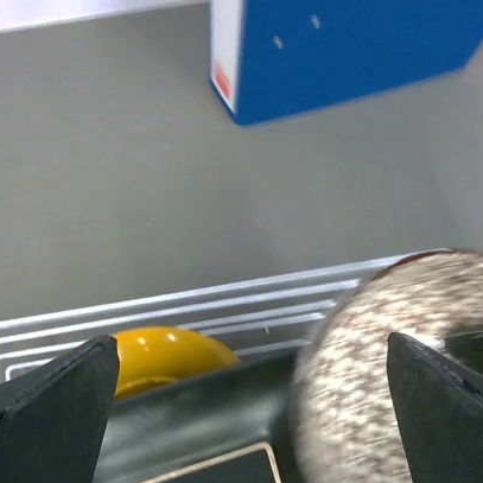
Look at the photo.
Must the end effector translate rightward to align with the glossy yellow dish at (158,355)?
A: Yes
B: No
B: No
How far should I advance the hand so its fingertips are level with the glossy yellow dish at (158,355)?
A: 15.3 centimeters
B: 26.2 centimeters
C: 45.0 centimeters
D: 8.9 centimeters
D: 8.9 centimeters
